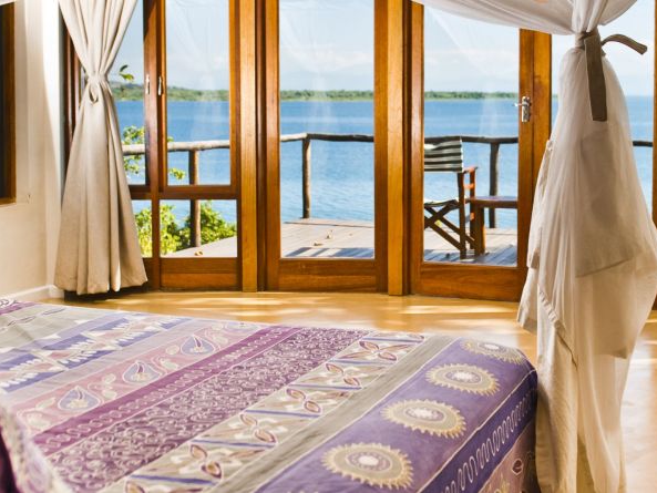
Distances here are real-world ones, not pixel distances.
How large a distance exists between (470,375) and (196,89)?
13.3 feet

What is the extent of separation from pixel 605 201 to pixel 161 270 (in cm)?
404

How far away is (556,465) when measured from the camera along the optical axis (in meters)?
2.43

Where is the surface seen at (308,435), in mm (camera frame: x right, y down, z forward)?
(-35, 336, 1877)

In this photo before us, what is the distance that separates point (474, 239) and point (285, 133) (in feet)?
4.07

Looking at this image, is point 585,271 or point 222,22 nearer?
point 585,271

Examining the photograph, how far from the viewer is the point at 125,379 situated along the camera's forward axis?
2.27m

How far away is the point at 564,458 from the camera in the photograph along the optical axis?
7.90 feet

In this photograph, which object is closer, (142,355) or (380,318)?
(142,355)

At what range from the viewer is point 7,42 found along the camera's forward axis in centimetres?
566

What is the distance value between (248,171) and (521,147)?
1.55 metres

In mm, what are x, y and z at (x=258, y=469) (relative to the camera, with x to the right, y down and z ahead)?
(-112, 358, 1708)

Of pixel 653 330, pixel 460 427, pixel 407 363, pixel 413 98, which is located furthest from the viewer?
pixel 413 98

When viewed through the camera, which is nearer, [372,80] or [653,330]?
[653,330]

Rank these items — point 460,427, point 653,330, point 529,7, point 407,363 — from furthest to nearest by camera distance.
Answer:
point 653,330, point 529,7, point 407,363, point 460,427

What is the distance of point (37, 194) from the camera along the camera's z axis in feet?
19.5

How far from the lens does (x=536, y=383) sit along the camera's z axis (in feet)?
8.31

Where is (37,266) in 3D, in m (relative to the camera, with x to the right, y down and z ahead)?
(-1.62, 0.11, 5.98)

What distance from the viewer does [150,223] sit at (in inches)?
243

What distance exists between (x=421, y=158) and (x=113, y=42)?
1806 mm

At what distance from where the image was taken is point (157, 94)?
6.02 meters

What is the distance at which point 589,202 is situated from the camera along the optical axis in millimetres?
2513

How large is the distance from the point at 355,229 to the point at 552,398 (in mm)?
3666
